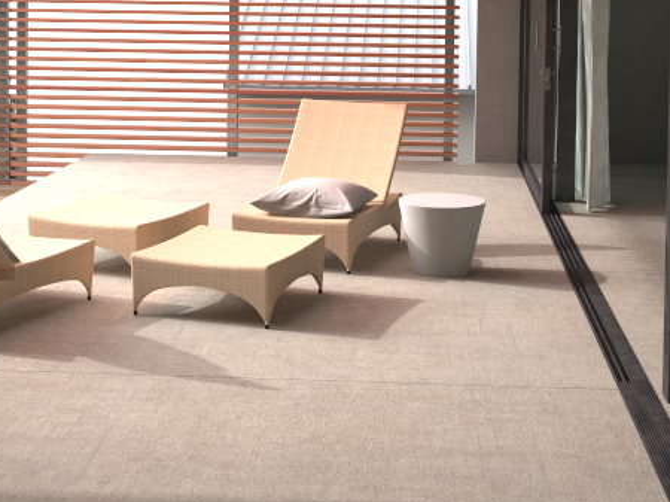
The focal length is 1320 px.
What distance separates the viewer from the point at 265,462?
15.0ft

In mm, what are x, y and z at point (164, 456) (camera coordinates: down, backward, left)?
(673, -4604, 569)

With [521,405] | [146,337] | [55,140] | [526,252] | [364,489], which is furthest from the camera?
[55,140]

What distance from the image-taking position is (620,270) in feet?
24.0

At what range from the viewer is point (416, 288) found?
6.94 m

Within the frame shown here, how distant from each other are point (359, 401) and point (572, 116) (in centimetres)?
462

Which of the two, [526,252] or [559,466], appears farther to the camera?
[526,252]

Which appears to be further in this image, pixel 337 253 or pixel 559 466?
pixel 337 253

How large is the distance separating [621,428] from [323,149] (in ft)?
11.7

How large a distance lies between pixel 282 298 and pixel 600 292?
1615 millimetres

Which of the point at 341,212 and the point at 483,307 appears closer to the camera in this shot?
the point at 483,307

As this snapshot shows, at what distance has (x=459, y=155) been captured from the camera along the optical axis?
14.6 meters

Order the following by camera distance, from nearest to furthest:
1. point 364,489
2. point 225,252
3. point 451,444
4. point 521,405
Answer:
point 364,489, point 451,444, point 521,405, point 225,252

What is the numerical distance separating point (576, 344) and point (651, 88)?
5.75 meters

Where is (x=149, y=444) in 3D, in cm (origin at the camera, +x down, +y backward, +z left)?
(65, -471, 63)

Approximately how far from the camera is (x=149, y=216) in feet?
24.0

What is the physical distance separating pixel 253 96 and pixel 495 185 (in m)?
5.02

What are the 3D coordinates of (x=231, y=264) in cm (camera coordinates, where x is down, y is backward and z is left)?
(6, -615, 47)

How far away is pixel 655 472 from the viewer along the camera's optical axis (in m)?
4.50

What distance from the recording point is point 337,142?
8.07 metres

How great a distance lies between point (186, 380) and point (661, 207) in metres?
4.84

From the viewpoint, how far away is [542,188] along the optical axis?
8.90 m

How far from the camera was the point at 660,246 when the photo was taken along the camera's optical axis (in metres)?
7.94
